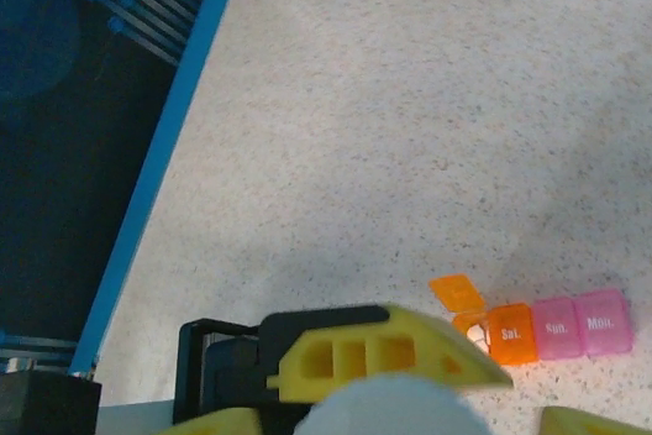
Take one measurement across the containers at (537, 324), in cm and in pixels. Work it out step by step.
Actual span ≈ 11.6 cm
Edge pixels: (455, 317), (632, 333)
Span in pixels = √((632 − 455)² + (333 − 317)²) = 178 px
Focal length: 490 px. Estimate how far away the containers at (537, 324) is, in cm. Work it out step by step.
Distance from the camera = focal length × actual span / span in pixels = 490 × 11.6 / 178 = 31.9 cm
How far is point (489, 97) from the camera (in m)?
0.41
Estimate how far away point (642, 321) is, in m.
0.30
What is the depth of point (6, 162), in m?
0.57
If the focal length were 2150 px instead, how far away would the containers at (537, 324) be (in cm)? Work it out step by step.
Distance from the camera = focal length × actual span / span in pixels = 2150 × 11.6 / 178 = 140.1 cm
